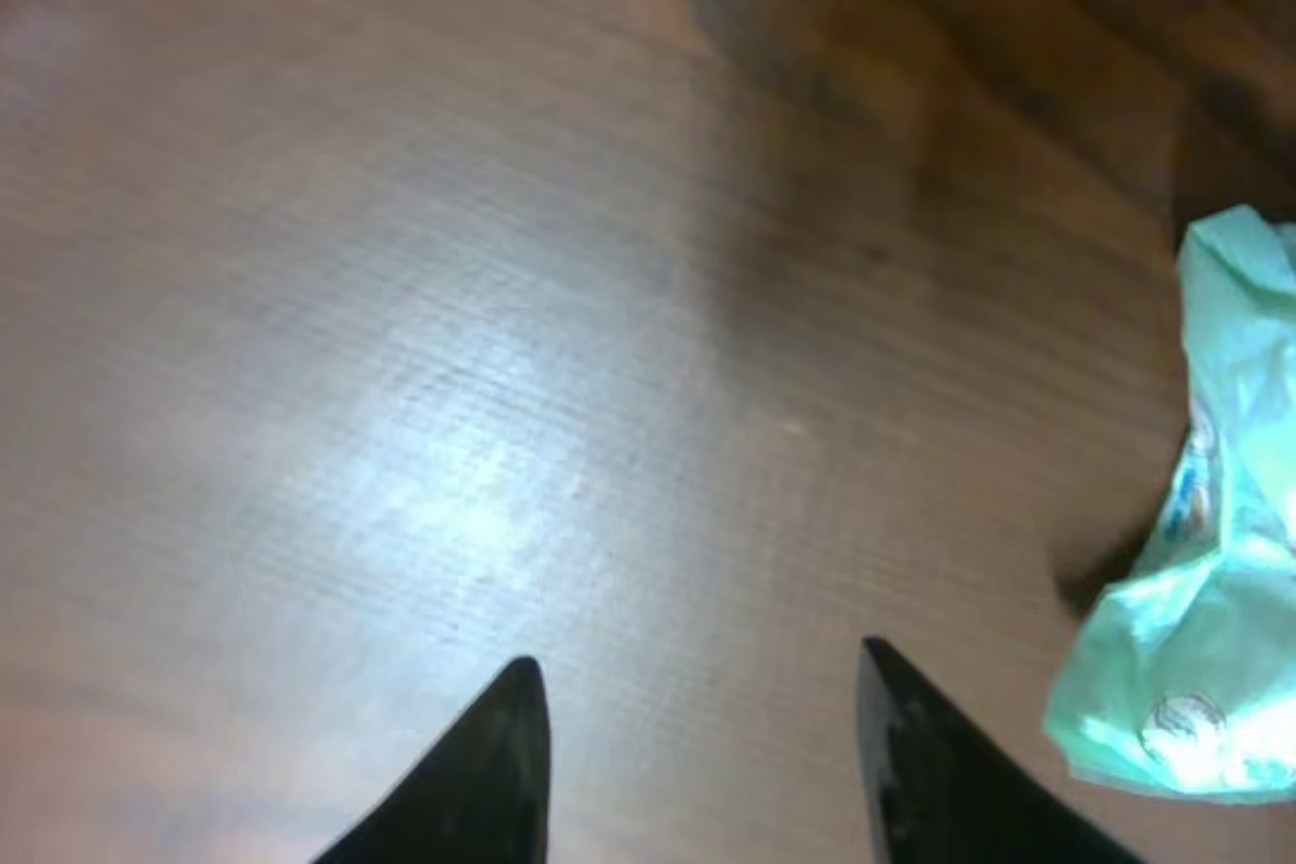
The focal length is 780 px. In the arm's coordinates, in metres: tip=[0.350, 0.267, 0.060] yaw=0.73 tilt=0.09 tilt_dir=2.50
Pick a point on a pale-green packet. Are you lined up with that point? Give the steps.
Pale-green packet: at (1261, 649)
Where the gripper would land: (689, 488)
Gap right in the picture ≈ 0.099 m
Gap up in the picture ≈ -0.016 m
Picture right, in the arm's axes = (cos(yaw), sin(yaw)) = (cos(0.73), sin(0.73)) = (0.745, 0.667)
Picture up, in the arm's axes = (-sin(yaw), cos(yaw)) = (-0.667, 0.745)
Move = gap right × picture right + gap up × picture up = 0.099 × (0.745, 0.667) + (-0.016) × (-0.667, 0.745) = (0.084, 0.054) m
Target = tip + move = (0.350, 0.267) + (0.084, 0.054) = (0.434, 0.321) m
Distance to move = √(0.084² + 0.054²) = 0.100 m
Lined up (within 0.02 m)? 0.100 ≥ 0.02, so no
